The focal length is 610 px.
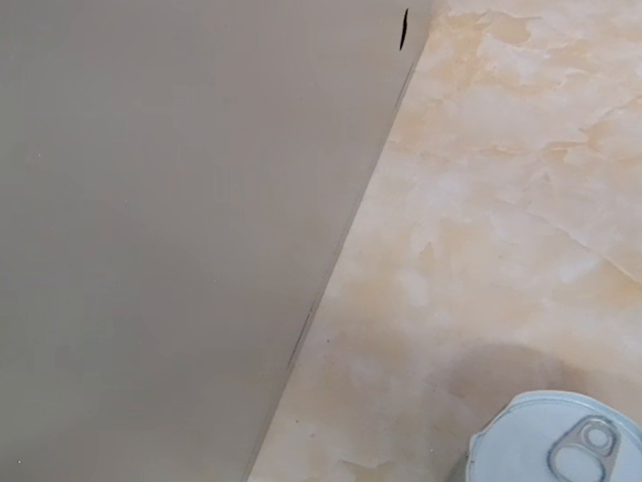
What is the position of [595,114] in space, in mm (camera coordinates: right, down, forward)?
(164, -71, 448)

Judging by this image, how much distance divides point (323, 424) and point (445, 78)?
250mm

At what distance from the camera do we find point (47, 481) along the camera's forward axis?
0.426 ft

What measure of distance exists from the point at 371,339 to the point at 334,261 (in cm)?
5.0

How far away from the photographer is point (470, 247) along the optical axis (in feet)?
1.309

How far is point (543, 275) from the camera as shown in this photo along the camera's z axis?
388mm

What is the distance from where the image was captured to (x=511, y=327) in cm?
37.1

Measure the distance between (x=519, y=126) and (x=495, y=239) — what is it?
3.32 inches

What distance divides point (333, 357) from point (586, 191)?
7.06 inches

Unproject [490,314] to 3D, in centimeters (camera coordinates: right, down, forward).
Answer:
(9.0, 4.1, 37.6)

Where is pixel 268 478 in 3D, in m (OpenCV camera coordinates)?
(-0.029, 0.121, 0.326)

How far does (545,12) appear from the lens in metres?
0.499

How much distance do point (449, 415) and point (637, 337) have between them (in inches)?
4.13

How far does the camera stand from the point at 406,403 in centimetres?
34.8

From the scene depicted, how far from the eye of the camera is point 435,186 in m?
0.424

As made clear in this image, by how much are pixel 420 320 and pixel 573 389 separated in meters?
0.081

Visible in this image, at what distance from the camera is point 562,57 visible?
0.474 meters

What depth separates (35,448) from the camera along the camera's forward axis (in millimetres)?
123
